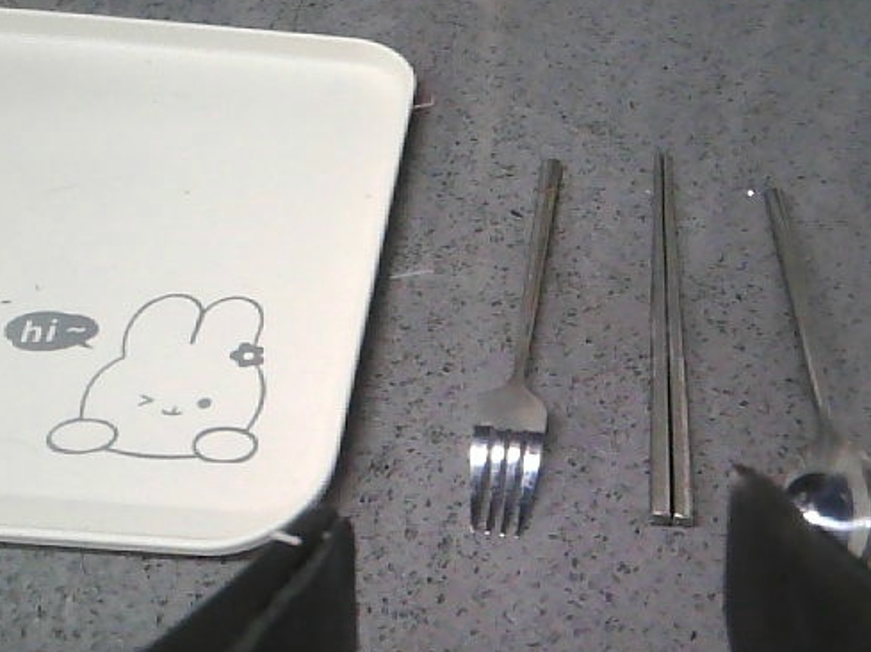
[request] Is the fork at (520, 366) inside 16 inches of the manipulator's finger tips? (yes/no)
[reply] yes
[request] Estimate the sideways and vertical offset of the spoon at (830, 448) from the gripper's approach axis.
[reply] right by 4.0 inches, down by 3.1 inches
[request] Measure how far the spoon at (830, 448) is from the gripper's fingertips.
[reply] 8.6 inches
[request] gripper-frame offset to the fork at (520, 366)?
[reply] left by 0.3 inches, down by 2.2 inches, forward by 7.7 inches
